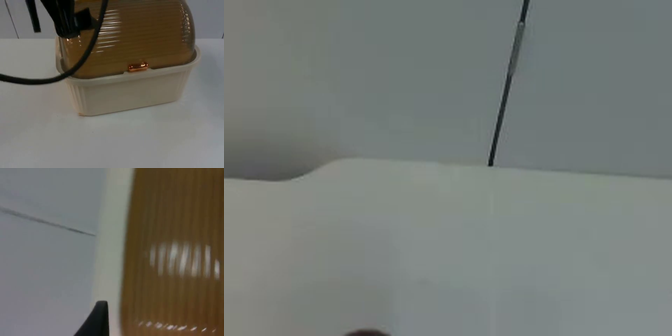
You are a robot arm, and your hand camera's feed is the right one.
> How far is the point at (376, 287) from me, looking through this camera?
63.4 centimetres
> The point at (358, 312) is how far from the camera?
61.8 centimetres
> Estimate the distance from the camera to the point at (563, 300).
64.7 centimetres
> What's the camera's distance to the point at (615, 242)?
69.0 centimetres
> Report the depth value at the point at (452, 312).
62.8 centimetres
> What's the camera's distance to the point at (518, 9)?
60.6 centimetres
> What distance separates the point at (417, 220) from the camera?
68.1 centimetres
